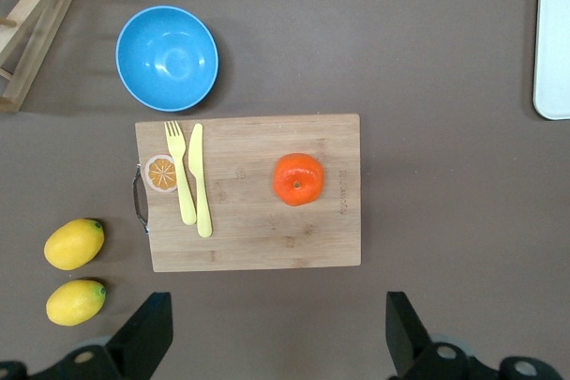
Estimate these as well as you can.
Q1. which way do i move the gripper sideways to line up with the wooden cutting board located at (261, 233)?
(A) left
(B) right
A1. A

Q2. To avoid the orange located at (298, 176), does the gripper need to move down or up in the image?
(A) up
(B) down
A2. B

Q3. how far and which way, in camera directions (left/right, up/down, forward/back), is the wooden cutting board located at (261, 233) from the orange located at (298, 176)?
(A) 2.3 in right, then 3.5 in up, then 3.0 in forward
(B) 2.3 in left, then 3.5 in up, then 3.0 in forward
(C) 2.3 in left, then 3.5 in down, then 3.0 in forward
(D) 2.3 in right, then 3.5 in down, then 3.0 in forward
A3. C

